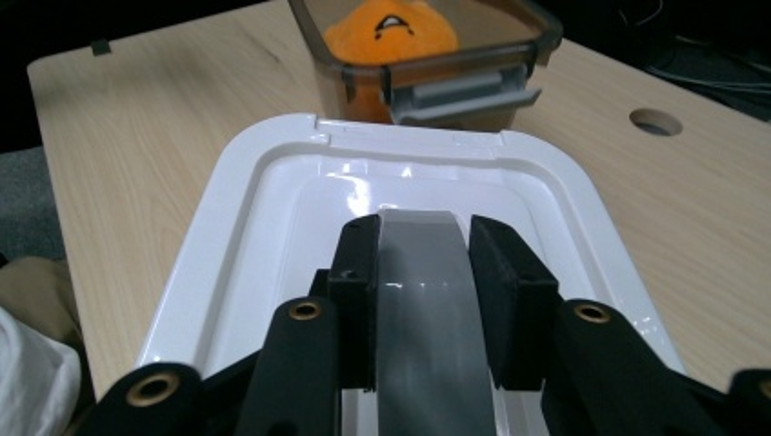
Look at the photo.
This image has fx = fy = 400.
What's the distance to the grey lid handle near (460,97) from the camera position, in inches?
9.4 inches

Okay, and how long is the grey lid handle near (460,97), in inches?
3.3 inches

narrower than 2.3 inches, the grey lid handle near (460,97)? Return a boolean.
True

